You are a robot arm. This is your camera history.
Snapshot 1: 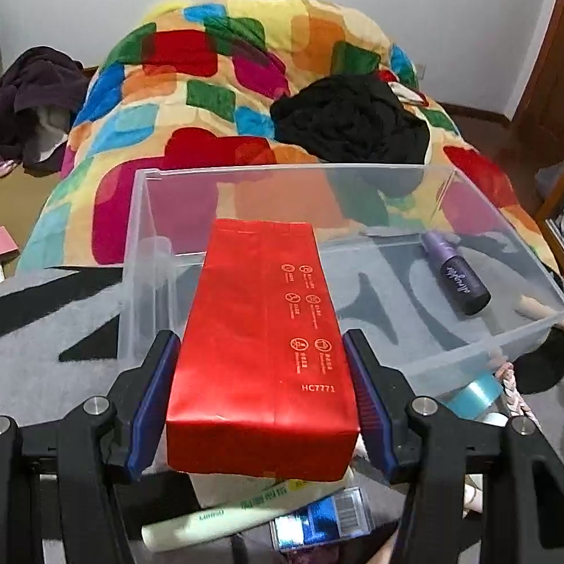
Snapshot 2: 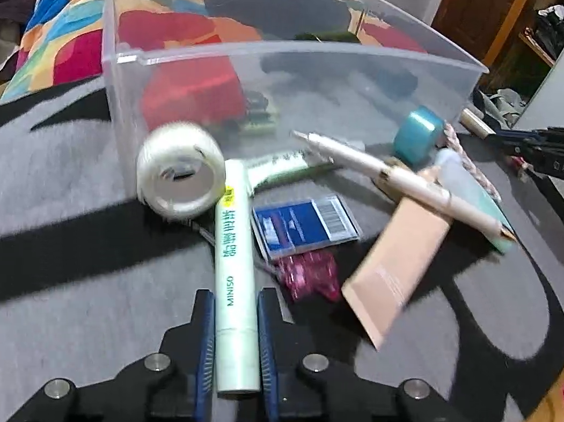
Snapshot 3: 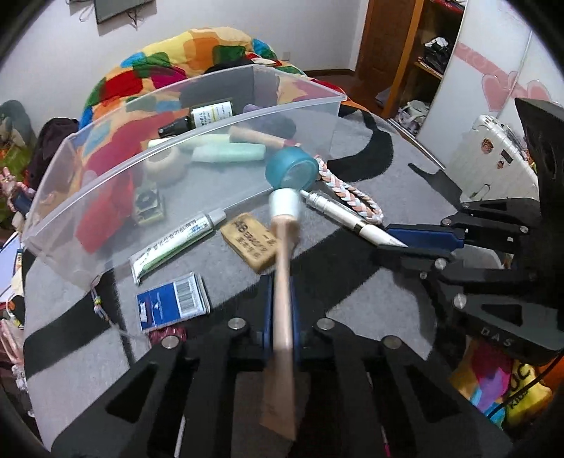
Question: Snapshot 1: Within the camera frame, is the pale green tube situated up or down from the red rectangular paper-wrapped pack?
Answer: down

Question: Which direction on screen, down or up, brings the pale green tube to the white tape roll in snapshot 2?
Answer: up

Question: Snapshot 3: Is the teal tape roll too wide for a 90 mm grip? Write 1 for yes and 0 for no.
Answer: 0

